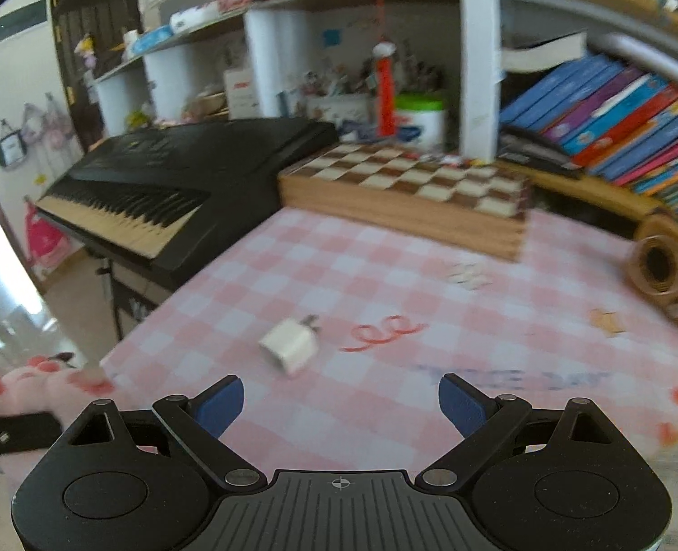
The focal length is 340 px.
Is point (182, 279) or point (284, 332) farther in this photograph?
point (182, 279)

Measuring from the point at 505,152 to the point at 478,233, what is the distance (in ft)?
0.60

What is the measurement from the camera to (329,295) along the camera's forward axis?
28.1 centimetres

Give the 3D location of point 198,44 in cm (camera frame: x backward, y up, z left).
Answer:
(-74.8, 67.7, 40.4)

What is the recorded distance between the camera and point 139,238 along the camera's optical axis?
1.243 ft

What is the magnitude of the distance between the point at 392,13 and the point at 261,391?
2.414ft

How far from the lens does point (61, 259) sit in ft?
5.52

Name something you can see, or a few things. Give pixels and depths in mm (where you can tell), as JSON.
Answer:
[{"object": "wooden chessboard box", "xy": [409, 184], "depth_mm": 336}, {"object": "pink checked tablecloth", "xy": [387, 266], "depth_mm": 306}, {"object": "brown radio", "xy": [671, 266]}, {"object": "black keyboard", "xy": [183, 175], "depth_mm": 472}, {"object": "small white charger plug", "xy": [292, 345], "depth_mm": 227}]

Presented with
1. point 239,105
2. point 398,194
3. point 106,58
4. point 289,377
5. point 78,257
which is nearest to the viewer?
point 289,377

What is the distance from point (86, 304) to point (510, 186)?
6.459 feet

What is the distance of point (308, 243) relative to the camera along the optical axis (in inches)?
13.63

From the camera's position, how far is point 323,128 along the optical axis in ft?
1.59

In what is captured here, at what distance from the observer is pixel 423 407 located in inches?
7.62

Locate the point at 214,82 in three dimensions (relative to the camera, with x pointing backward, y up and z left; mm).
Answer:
(-858, 592, 378)

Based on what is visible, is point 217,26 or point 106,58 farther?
point 106,58

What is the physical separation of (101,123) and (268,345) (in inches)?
74.92

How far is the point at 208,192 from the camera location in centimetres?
41.8

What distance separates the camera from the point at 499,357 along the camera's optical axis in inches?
8.48
